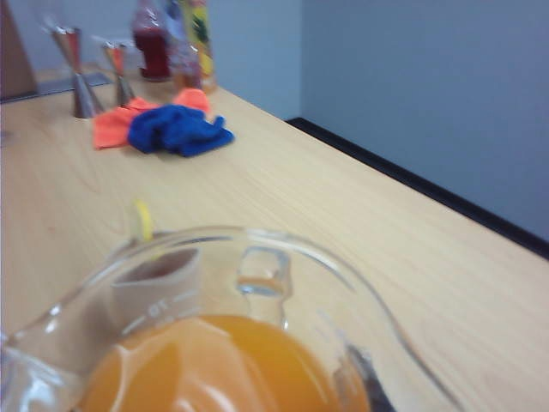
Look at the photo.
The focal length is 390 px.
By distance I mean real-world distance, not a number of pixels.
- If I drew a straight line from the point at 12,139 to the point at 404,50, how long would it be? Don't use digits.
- one thousand five hundred sixty-five millimetres
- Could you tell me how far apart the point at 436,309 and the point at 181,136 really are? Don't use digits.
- four hundred fifty-one millimetres
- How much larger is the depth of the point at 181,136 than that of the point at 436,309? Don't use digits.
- two hundred thirty-six millimetres
